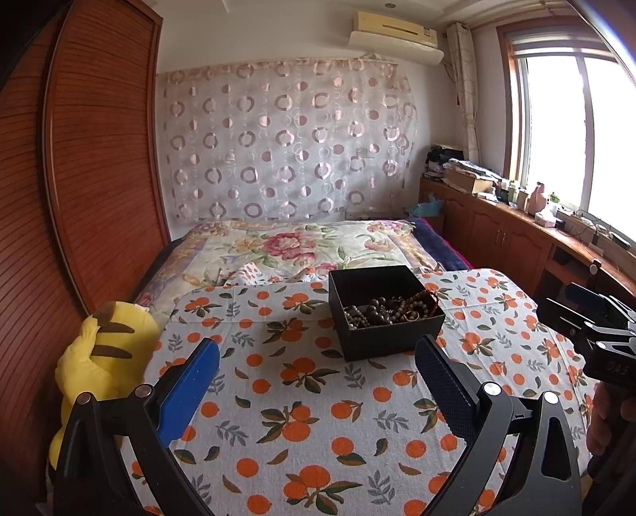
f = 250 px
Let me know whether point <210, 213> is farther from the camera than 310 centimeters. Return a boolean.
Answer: False
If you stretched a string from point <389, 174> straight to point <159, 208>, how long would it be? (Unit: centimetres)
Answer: Straight line: 186 centimeters.
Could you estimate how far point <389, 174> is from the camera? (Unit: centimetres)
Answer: Roughly 204 centimeters from the viewpoint.
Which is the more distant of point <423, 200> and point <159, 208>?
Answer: I think point <423, 200>.
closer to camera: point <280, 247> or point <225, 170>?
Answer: Point <280, 247>, by the look of it.
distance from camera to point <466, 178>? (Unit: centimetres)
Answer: Looks like 151 centimeters.
